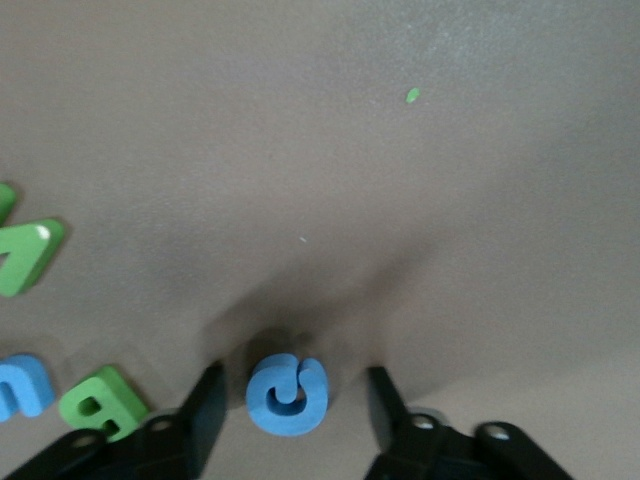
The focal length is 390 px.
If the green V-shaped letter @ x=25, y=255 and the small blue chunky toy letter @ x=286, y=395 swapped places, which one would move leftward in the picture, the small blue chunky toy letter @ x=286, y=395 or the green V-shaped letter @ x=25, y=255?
The small blue chunky toy letter.
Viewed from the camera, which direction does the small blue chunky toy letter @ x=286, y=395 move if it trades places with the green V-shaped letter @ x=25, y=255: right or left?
Left.
